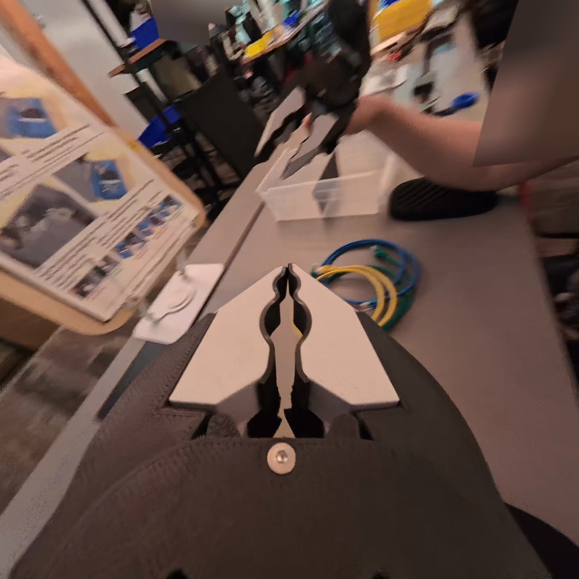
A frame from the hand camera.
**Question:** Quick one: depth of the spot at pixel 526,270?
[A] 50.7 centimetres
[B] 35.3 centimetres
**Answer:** B

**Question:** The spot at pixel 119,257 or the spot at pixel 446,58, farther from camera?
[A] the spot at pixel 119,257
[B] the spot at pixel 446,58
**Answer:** B

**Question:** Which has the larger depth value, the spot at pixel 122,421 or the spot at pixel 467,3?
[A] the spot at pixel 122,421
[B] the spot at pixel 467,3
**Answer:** B

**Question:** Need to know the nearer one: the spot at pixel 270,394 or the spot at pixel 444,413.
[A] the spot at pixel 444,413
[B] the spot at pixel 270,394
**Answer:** A

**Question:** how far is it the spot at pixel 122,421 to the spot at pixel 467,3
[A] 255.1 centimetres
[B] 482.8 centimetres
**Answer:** A

